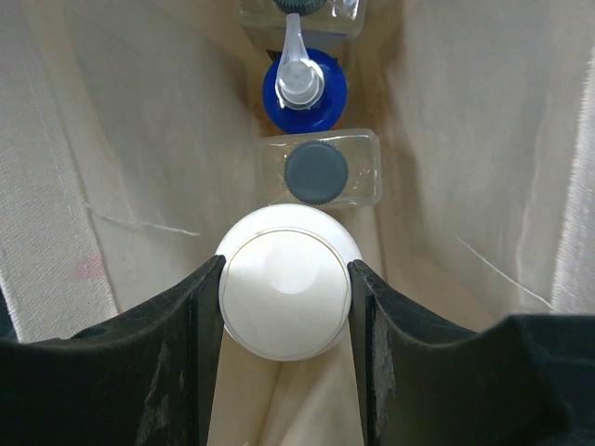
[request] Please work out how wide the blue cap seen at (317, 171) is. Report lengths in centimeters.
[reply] 3
